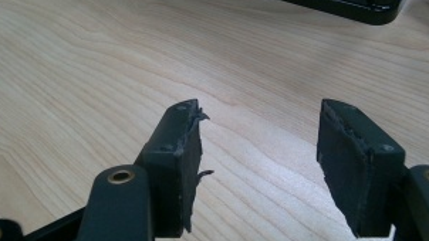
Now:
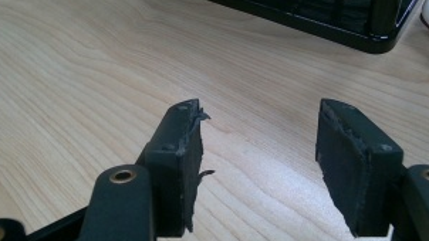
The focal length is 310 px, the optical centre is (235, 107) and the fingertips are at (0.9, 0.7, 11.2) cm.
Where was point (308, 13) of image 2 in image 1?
out of view
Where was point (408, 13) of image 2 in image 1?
out of view
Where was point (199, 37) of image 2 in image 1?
[201, 16]
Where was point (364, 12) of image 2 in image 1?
out of view
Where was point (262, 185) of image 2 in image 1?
[269, 153]
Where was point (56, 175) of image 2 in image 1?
[64, 153]
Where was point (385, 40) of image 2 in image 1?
[387, 10]
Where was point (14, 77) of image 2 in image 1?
[17, 62]
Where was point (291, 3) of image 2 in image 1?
out of view
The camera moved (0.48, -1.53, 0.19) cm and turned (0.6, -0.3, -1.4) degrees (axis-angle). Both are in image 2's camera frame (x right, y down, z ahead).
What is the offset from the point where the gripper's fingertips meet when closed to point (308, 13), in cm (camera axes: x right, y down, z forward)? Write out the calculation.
Same point in image 1: out of view, so can't triangulate
Estimated depth ≈ 22.1 cm
Right of the camera = (x − centre x) × depth / focal length = (308 − 235) × 22.1 / 310 = 5.2 cm
Down from the camera = (y − centre y) × depth / focal length = (13 − 107) × 22.1 / 310 = -6.7 cm
From the fingertips = (right, down, depth) − fingertips = (5.2, -6.7, 22.1) − (0.9, 0.7, 11.2) = (4.3, -7.4, 10.9) cm
Between the fingers? no
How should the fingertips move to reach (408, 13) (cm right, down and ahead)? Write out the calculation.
Same point in image 1: out of view, so can't triangulate
Estimated depth ≈ 20.2 cm
Right of the camera = (x − centre x) × depth / focal length = (408 − 235) × 20.2 / 310 = 11.3 cm
Down from the camera = (y − centre y) × depth / focal length = (13 − 107) × 20.2 / 310 = -6.1 cm
From the fingertips = (right, down, depth) − fingertips = (11.3, -6.1, 20.2) − (0.9, 0.7, 11.2) = (10.4, -6.8, 9.0) cm
Between the fingers? no
